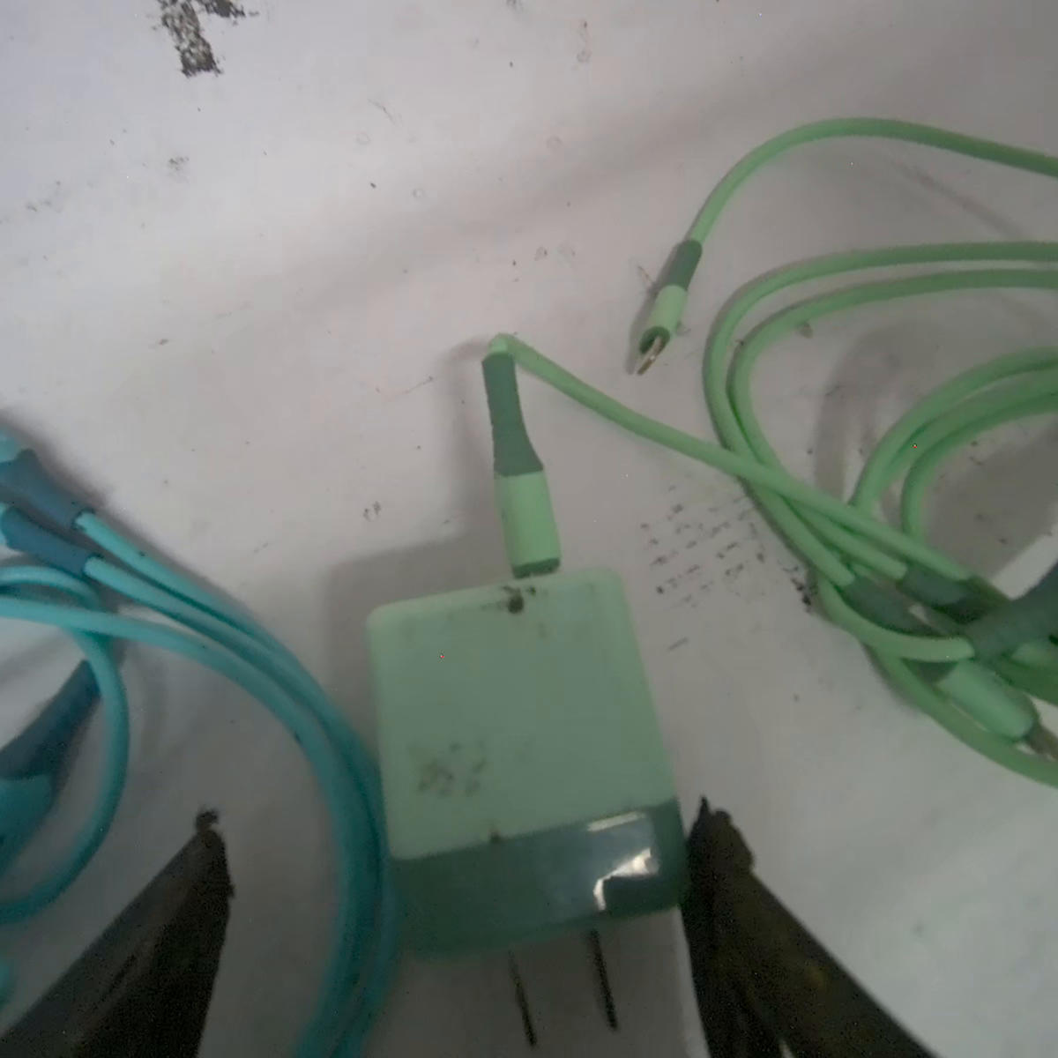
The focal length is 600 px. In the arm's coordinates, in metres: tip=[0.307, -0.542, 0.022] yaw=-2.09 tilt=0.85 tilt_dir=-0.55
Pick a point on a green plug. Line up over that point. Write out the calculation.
Green plug: at (516, 724)
Spot straight below the gripper: (443, 860)
Offset right in the picture ≈ 0.010 m
Offset up in the picture ≈ 0.017 m
Picture right, in the arm's axes = (cos(yaw), sin(yaw)) = (cos(-2.09), sin(-2.09)) = (-0.496, -0.868)
Picture up, in the arm's axes = (-sin(yaw), cos(yaw)) = (0.868, -0.496)
Move = offset right × picture right + offset up × picture up = 0.010 × (-0.496, -0.868) + 0.017 × (0.868, -0.496) = (0.010, -0.017) m
New position = tip + move = (0.307, -0.542) + (0.010, -0.017) = (0.317, -0.559) m
Length of the move = √(0.010² + (-0.017)²) = 0.01972 m
Already lined up (within 0.02 m)? 0.01972 < 0.02, so yes
